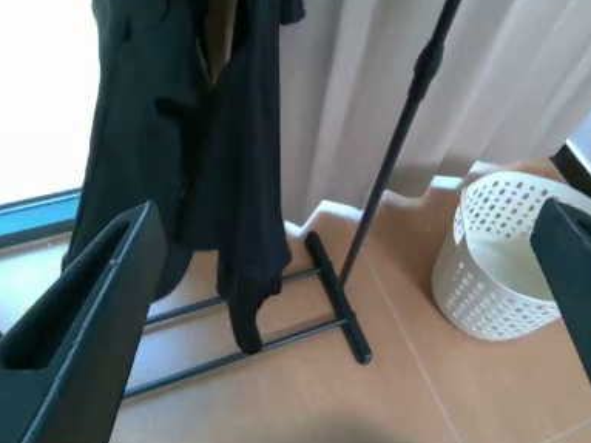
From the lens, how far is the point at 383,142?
4.178 feet

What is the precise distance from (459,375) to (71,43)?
118.9cm

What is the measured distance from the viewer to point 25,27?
950 millimetres

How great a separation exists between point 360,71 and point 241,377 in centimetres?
77.4

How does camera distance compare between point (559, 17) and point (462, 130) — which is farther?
point (462, 130)

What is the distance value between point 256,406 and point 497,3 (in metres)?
1.031

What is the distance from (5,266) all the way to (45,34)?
0.671m

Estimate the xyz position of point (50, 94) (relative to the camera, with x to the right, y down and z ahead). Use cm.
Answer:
(-52.6, -27.1, 109.8)

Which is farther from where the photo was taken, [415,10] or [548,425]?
[548,425]

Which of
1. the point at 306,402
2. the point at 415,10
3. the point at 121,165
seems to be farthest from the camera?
the point at 306,402

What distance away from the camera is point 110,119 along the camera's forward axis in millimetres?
394

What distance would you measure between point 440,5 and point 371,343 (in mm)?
825

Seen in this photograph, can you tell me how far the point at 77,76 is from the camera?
1.076 metres

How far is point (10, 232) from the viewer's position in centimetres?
133.7

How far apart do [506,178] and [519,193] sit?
0.075 meters

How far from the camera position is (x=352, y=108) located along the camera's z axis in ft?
3.820

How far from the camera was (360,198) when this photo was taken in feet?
4.851

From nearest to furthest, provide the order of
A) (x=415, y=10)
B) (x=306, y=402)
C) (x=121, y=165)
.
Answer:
1. (x=121, y=165)
2. (x=415, y=10)
3. (x=306, y=402)

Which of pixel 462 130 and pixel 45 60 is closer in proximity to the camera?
pixel 45 60

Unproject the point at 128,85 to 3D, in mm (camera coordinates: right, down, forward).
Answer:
(-120, -98, 368)

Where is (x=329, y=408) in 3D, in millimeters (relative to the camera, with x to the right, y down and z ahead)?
(83, 458, 1211)

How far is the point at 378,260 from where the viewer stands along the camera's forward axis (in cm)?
146.9

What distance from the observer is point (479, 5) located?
981mm
